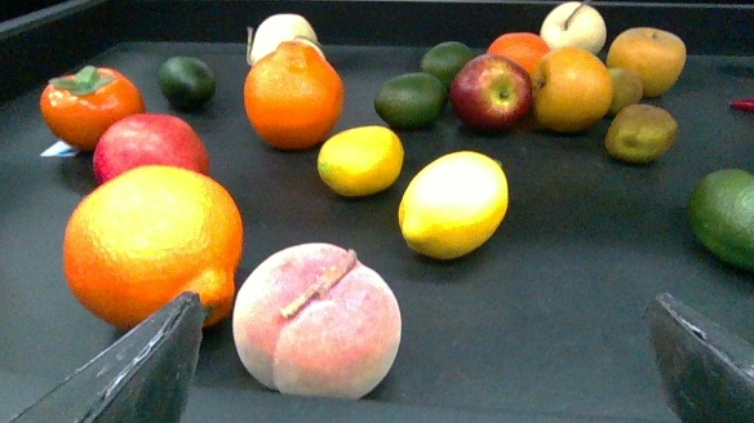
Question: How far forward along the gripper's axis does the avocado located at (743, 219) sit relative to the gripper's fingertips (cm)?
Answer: 22 centimeters

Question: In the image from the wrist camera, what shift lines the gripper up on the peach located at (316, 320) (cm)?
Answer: 4 centimeters left and 10 centimeters down

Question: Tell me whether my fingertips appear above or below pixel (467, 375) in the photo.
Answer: above

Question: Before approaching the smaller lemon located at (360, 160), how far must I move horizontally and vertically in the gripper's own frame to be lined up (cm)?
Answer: 2 centimeters left and 12 centimeters down

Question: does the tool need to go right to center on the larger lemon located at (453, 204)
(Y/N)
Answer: Y

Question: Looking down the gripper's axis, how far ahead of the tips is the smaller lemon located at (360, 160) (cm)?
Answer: 31 centimeters

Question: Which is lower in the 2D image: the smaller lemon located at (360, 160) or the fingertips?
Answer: the fingertips

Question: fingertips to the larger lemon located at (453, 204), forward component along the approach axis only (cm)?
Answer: 22 centimeters

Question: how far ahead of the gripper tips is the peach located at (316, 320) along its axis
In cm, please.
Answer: 10 centimeters

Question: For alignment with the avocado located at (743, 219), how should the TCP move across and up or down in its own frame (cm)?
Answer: 24 centimeters right and 12 centimeters down

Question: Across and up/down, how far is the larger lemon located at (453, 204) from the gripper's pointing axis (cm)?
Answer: 4 centimeters right and 11 centimeters down

